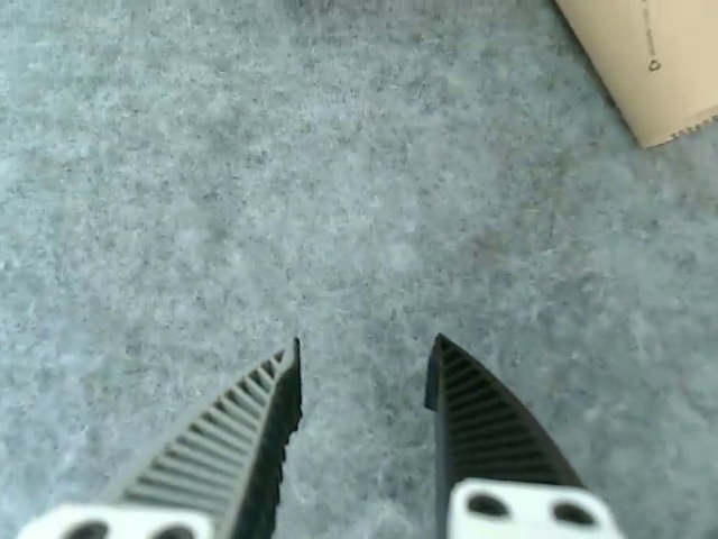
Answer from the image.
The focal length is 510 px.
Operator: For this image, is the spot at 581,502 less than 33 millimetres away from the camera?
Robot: Nope
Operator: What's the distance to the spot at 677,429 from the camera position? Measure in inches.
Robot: 6.5 inches
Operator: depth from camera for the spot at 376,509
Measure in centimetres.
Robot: 15.9 centimetres
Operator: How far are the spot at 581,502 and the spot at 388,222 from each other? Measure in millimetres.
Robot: 116 millimetres
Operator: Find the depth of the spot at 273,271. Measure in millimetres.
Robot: 173 millimetres
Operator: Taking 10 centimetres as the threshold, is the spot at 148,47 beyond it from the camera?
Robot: Yep
